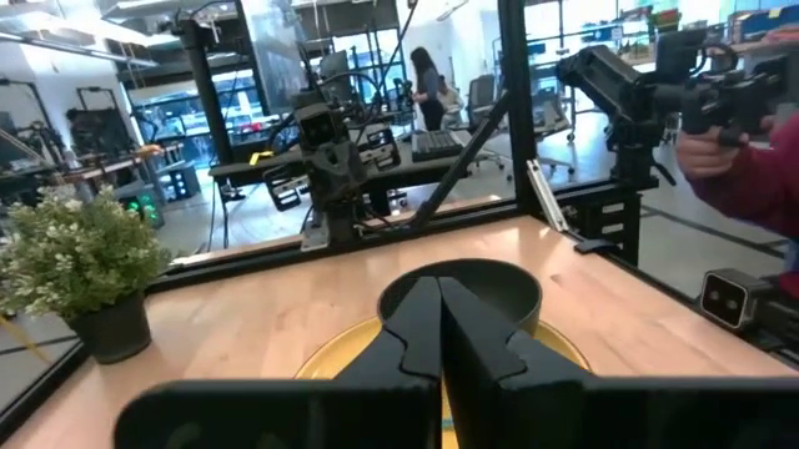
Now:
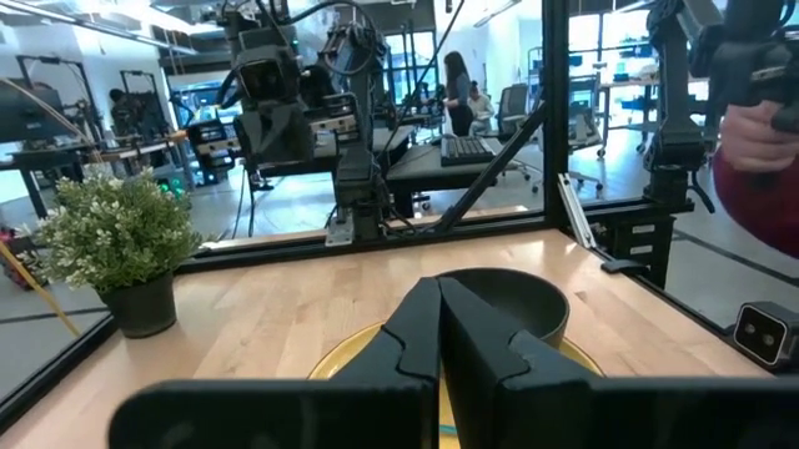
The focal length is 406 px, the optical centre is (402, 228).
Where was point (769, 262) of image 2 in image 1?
[735, 230]
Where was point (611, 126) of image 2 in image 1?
[578, 110]
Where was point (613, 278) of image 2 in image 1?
[586, 259]
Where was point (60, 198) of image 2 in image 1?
[17, 225]
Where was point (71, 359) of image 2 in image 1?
[40, 392]
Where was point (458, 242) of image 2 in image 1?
[434, 236]
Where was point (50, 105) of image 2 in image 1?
[2, 129]
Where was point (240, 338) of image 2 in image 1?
[219, 353]
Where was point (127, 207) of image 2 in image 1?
[88, 229]
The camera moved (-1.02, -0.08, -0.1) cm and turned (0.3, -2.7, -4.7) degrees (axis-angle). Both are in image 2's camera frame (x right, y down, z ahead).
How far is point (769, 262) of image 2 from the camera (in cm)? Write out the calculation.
In image 1: (735, 230)
Lens distortion: small
Without the rotation = (735, 230) rotated by (-0.3, 2.7, 4.7) degrees = (767, 261)
Shift in x = 767 - 769 = -2 px, too small to triangulate
Estimated depth ~ 229.0 cm
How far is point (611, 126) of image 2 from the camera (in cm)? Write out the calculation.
In image 1: (578, 110)
Lens distortion: small
Without the rotation = (578, 110) rotated by (-0.3, 2.7, 4.7) degrees = (610, 126)
Shift in x = 610 - 611 = -1 px, too small to triangulate
Estimated depth ~ 432.1 cm
